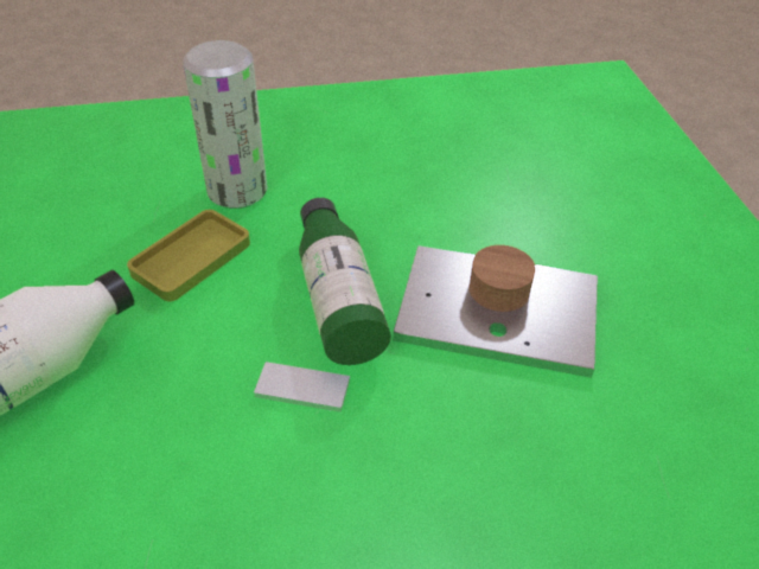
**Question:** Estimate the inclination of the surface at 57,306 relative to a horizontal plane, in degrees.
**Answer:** 37°.

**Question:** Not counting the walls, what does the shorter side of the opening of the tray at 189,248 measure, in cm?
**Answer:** 4.6 cm.

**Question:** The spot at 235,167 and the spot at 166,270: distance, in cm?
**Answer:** 10.2 cm.

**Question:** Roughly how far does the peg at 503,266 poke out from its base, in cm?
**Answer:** 2.4 cm.

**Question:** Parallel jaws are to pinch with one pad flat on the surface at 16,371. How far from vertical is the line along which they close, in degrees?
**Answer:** 68°.

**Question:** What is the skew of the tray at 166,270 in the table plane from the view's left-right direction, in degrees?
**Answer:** 52°.

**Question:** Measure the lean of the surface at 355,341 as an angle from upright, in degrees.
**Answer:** 0°.

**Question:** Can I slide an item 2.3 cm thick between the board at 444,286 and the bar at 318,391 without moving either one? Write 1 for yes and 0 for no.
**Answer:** 1

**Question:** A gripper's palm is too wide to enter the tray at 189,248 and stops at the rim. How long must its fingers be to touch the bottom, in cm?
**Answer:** 0.8 cm.

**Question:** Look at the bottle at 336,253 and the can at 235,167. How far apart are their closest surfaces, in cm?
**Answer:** 5.7 cm.

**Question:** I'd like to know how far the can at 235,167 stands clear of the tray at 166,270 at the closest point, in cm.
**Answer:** 1.4 cm.

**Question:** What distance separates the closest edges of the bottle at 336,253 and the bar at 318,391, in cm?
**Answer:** 0.8 cm.

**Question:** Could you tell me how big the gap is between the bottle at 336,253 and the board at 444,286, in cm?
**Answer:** 0.9 cm.

